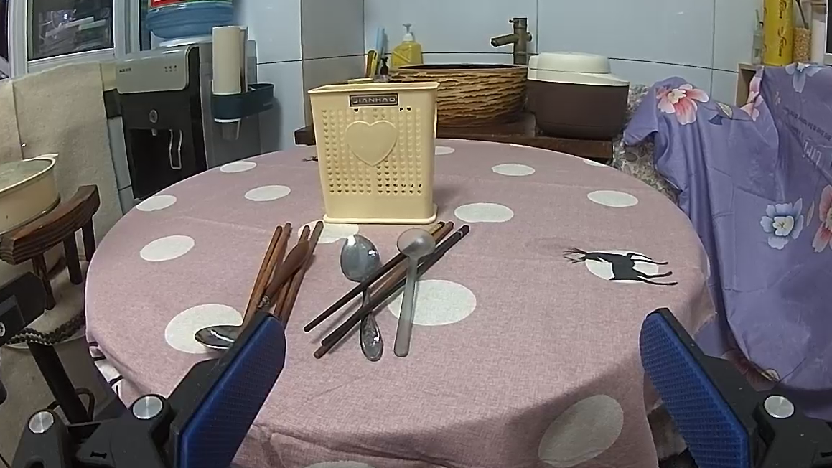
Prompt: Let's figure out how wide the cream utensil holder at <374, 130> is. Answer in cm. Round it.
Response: 13 cm

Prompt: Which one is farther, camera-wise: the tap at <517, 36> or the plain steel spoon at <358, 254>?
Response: the tap

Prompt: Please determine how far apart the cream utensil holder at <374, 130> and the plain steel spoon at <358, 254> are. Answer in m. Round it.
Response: 0.15 m

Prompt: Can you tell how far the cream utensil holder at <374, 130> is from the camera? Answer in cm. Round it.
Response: 47 cm

